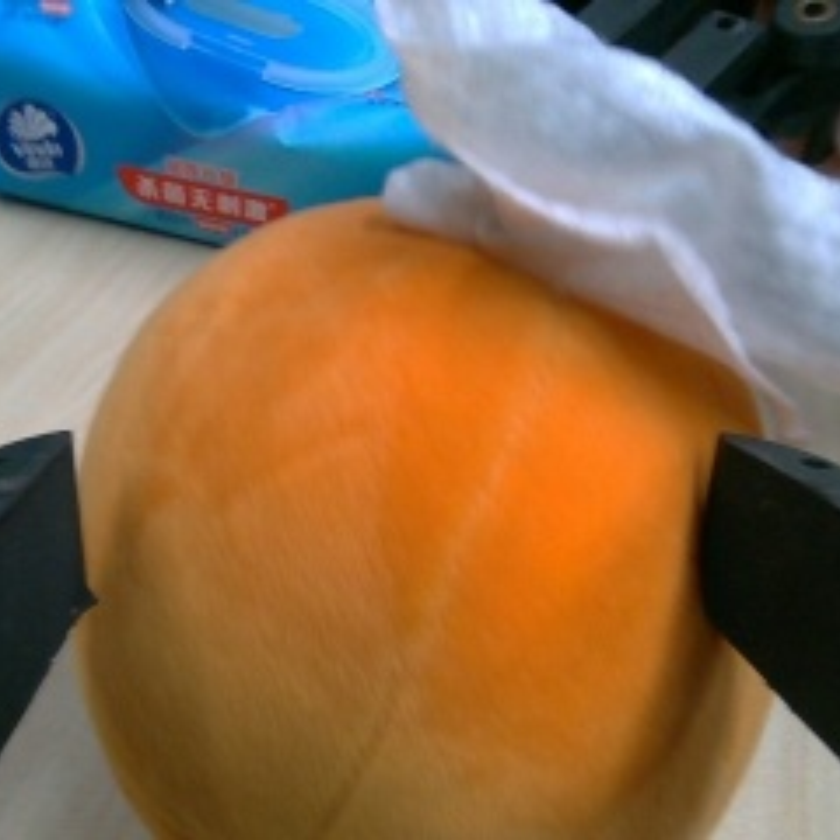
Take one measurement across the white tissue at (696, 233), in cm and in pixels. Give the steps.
True span ~ 2.5 cm
Opposite edges: (645, 323), (755, 133)
Span in the image = sqrt((755 - 645)**2 + (323 - 133)**2) = 220 px
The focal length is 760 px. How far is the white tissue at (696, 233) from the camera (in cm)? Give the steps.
Depth = focal length * true span / span in the image = 760 * 2.5 / 220 = 8.6 cm
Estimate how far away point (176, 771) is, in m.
0.086
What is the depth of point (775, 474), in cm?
7.9
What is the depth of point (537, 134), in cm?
9.1
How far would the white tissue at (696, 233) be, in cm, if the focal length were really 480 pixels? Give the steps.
Depth = focal length * true span / span in the image = 480 * 2.5 / 220 = 5.5 cm
